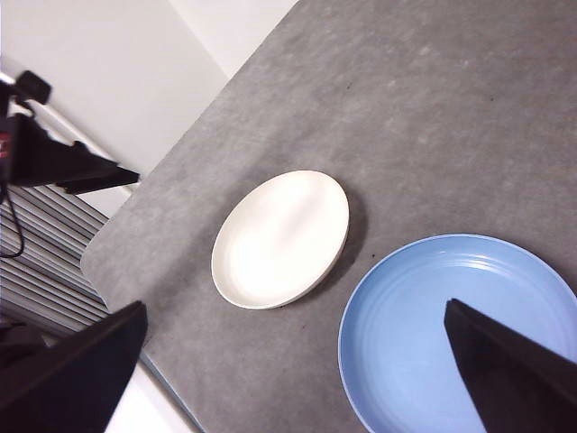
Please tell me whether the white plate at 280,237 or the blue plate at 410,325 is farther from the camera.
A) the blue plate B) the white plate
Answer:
B
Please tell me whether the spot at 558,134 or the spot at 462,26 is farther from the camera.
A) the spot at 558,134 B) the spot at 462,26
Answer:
B
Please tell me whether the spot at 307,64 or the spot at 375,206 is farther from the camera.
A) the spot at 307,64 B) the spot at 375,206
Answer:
A
